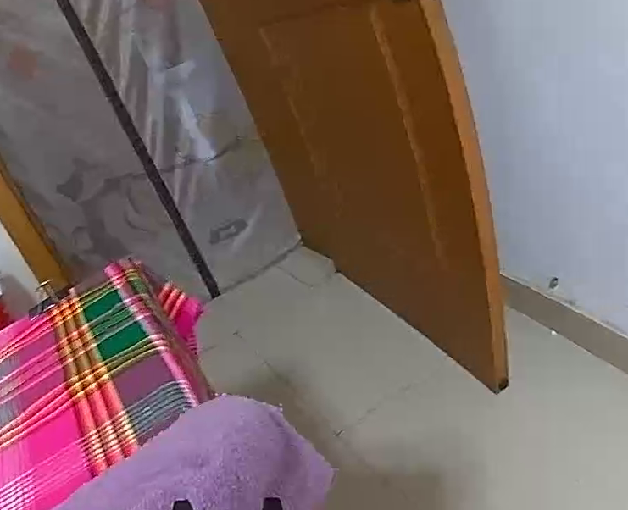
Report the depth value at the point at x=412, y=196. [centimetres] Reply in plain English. From the viewpoint of this photo, the point at x=412, y=196 is 107.9 centimetres away.
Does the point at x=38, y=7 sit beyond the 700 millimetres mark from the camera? yes
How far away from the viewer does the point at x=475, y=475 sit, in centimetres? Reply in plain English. The point at x=475, y=475 is at a depth of 93.7 centimetres.
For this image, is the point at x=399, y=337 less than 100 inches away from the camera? yes
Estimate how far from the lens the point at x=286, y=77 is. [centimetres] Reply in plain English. From the viewpoint of this photo, the point at x=286, y=77 is 133.1 centimetres away.
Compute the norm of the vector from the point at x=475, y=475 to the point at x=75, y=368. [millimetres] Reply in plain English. From the point at x=475, y=475 to the point at x=75, y=368 it is 851 millimetres.
